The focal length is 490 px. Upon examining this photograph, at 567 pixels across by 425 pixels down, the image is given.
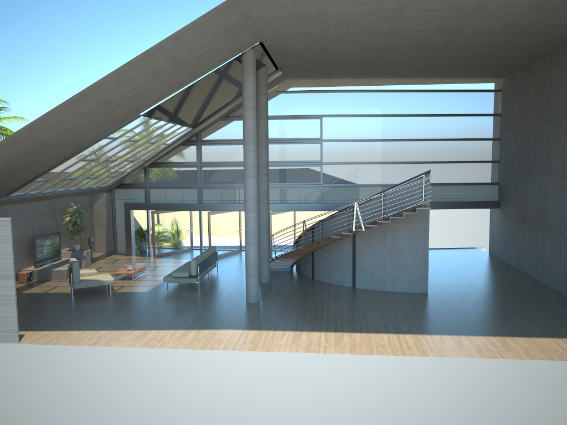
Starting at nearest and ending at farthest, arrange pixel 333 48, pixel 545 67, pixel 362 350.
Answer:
pixel 362 350, pixel 333 48, pixel 545 67

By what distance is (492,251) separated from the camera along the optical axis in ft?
67.9

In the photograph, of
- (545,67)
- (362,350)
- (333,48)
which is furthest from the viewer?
(545,67)

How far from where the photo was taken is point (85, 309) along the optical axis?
13.2 meters

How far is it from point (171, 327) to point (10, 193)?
21.7ft

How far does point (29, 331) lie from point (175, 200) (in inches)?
380

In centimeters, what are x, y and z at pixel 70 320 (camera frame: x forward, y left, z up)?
(1231, 534, -271)

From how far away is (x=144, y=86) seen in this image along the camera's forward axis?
11.7m

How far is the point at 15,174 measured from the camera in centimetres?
1288

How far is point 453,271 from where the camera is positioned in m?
17.3

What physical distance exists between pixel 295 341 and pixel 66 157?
8306 mm

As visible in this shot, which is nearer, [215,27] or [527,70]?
[215,27]

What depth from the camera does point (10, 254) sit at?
10.6 metres

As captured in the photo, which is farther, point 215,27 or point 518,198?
point 518,198

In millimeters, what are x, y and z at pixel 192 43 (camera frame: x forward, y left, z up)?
(10688, 1983, 3682)

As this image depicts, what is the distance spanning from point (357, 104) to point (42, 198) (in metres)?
12.0

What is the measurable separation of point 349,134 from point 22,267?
505 inches

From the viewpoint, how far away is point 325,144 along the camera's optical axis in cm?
1946

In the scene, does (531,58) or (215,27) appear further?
(531,58)

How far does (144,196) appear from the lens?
20.9m

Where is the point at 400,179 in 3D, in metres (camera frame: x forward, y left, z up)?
(19.72, -4.68, 1.35)

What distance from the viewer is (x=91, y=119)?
468 inches

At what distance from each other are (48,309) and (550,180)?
15139mm
